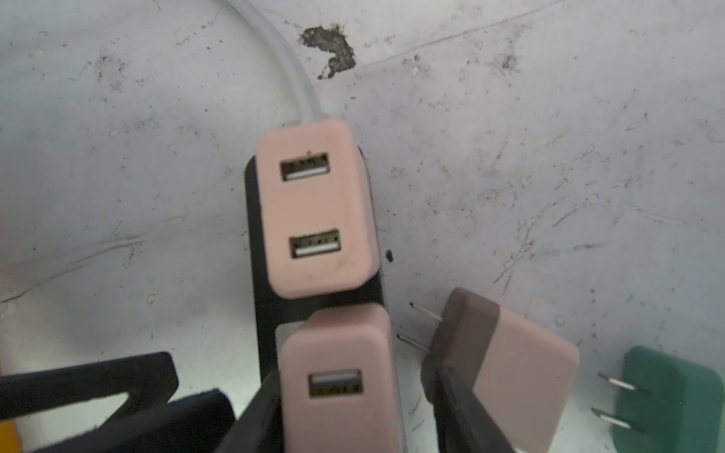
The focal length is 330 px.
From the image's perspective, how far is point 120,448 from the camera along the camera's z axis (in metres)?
0.072

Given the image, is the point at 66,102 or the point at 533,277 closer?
the point at 533,277

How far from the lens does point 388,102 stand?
0.523 feet

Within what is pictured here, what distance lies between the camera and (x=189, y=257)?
16.2 cm

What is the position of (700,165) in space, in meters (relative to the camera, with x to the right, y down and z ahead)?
(0.151, -0.026, 0.147)

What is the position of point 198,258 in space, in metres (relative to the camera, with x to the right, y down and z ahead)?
(-0.080, 0.014, 0.162)

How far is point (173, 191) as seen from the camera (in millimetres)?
165

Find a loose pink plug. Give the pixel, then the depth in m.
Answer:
(521, 387), 0.122 m

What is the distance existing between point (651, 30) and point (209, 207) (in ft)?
0.747

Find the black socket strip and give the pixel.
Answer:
(260, 218)

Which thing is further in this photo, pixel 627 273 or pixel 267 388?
pixel 627 273

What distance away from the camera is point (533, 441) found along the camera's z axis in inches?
4.78

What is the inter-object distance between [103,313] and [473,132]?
197mm

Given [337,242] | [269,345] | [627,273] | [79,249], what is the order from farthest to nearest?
[79,249]
[627,273]
[269,345]
[337,242]

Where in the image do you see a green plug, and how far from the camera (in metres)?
[672,421], 0.121 metres

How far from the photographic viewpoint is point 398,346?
15.2 centimetres

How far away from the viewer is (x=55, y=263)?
6.60 inches

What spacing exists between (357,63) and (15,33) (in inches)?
7.88

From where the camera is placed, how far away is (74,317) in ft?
0.541
